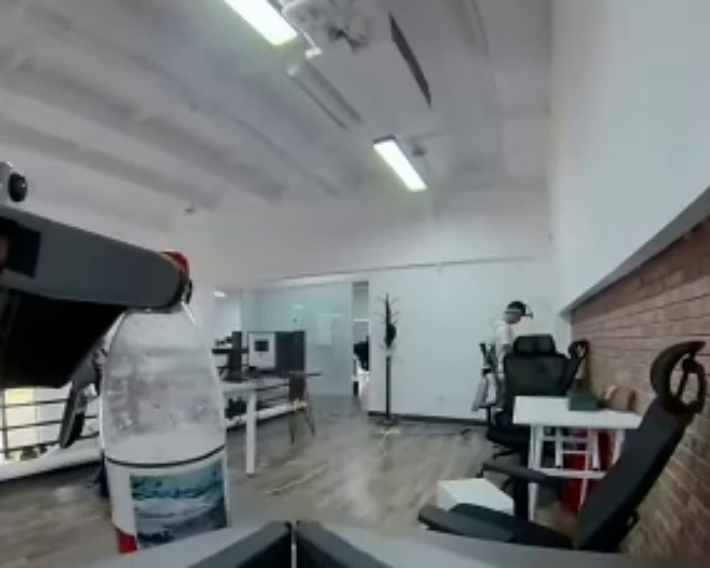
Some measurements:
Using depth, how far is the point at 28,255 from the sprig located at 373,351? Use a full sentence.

There isn't a sprig in this view.

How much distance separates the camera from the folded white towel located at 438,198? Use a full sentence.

I'd need a view that shows the folded white towel, and this one doesn't.

